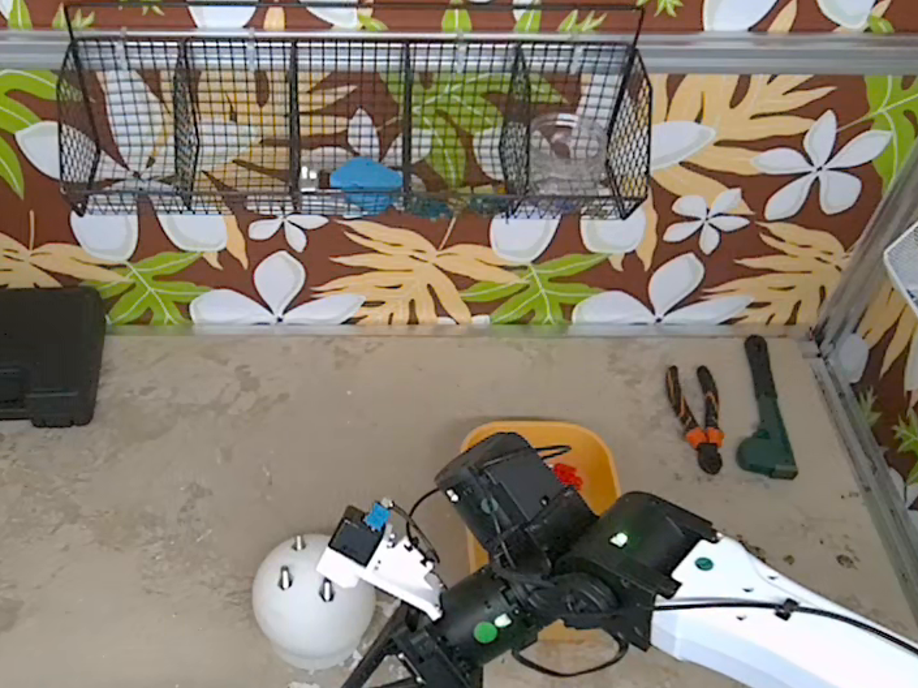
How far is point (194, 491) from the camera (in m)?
1.075
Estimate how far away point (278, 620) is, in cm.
88.3
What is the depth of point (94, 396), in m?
1.150
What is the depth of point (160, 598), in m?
0.992
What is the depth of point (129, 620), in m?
0.975
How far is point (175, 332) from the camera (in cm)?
127.3
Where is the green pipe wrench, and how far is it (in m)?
(768, 450), 1.102 m
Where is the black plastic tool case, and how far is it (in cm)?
(7, 356), 120.6 cm
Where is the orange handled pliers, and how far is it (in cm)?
(707, 439), 110.7 cm
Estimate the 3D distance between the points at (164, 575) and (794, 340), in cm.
86.7
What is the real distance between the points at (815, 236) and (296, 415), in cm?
66.1
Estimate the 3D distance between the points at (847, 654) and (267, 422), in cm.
74.8
